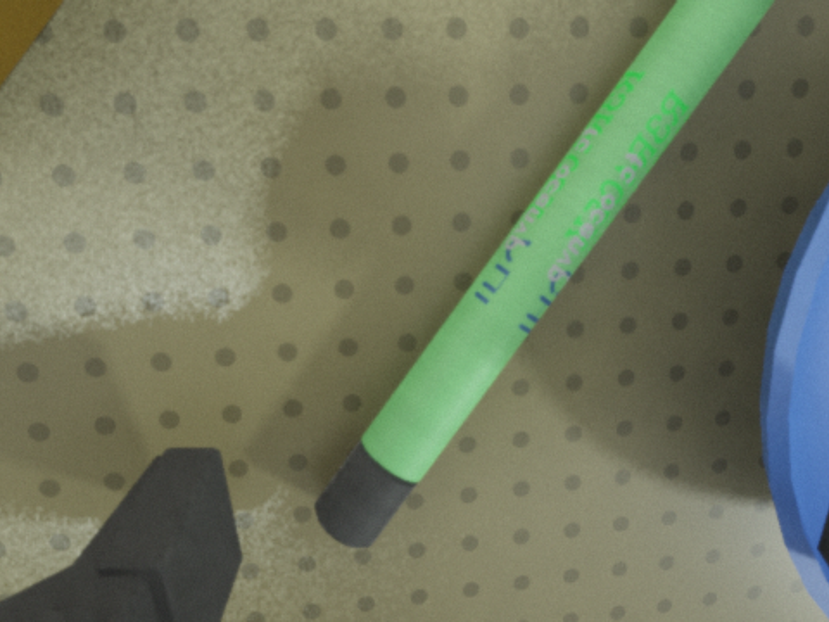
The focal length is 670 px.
Euclidean distance, fingertips → the pen near column 534, row 263?
Answer: 3.1 cm
what's the side-to-side gap from the fingers to the spot at pixel column 363, row 607
Answer: 2.5 cm left
How far is it, along the gripper's heading, from the fingertips to the spot at pixel column 363, row 607?
Answer: 0.8 cm
